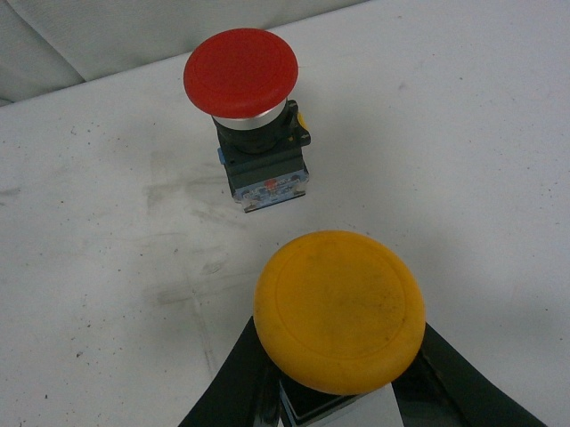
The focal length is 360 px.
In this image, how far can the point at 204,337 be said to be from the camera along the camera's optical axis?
0.504 ft

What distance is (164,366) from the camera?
5.91 inches

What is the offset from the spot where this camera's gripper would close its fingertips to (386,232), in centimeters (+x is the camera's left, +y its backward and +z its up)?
(-4.0, -6.7, 1.5)

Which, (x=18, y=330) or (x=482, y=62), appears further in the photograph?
(x=482, y=62)

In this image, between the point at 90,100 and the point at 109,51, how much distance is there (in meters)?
0.03

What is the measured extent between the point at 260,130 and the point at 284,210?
5.8cm

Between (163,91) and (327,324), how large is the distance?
195 mm

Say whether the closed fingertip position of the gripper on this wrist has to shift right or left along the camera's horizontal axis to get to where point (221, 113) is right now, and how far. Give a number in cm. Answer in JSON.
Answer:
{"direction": "left", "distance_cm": 2.8}

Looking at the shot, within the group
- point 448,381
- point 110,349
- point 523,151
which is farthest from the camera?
point 523,151

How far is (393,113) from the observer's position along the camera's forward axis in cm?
19.6

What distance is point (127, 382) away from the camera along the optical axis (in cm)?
14.9

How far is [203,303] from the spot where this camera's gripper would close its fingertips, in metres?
0.08

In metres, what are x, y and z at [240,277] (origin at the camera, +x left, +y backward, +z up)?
(0.021, -0.164, -0.028)

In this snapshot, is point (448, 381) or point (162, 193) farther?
point (162, 193)

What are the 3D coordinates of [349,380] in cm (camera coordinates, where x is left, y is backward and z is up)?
(-1.2, -6.4, -3.0)

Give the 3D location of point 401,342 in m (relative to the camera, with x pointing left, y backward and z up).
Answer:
(-0.022, -0.068, -0.024)

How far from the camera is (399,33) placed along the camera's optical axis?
22.1 cm

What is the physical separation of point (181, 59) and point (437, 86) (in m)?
0.16

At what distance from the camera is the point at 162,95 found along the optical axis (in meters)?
0.21

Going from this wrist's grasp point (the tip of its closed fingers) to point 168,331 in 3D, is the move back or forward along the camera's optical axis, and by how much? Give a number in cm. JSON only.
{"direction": "forward", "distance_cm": 5.6}

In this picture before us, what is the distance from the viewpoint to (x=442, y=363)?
0.236 ft

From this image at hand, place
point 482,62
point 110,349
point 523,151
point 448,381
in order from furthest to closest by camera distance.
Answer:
point 482,62
point 523,151
point 110,349
point 448,381

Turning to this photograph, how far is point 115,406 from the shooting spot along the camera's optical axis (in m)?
0.14

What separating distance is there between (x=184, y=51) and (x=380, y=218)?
0.536ft

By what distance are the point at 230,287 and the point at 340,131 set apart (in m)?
0.10

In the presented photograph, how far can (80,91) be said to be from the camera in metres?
0.22

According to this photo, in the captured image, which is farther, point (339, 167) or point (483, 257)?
point (339, 167)
